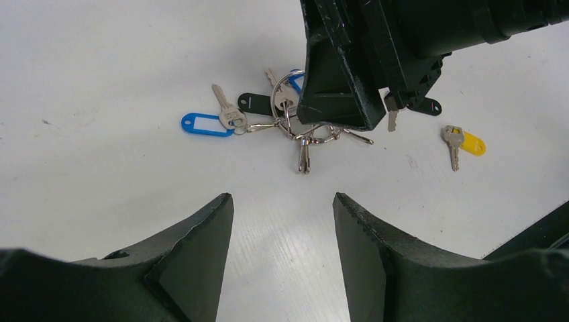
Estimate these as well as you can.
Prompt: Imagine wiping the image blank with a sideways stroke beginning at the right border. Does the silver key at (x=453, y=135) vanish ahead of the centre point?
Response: yes

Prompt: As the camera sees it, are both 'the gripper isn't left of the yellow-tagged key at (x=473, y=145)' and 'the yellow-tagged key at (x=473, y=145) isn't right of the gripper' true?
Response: no

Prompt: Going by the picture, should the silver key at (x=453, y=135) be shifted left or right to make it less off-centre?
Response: left

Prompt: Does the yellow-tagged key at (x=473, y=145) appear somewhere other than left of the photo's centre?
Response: yes

